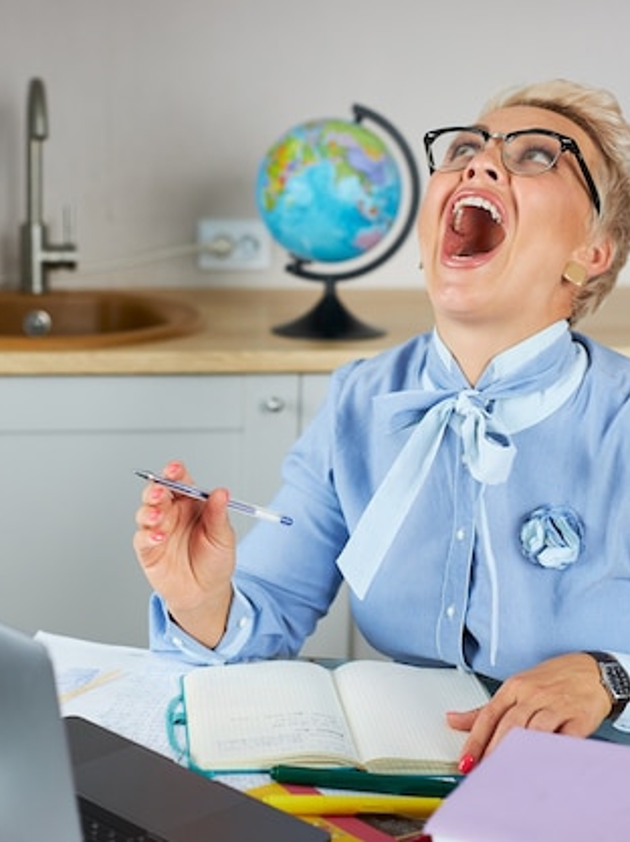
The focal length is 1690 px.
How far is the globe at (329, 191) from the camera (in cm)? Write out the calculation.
Edge pixels: (255, 191), (402, 191)
Actual span ≈ 22.0 cm
Span in the image = 402 − 255 = 147 px
Distance = focal length × actual span ÷ span in the image = 1690 × 22.0 ÷ 147 = 252.9 cm
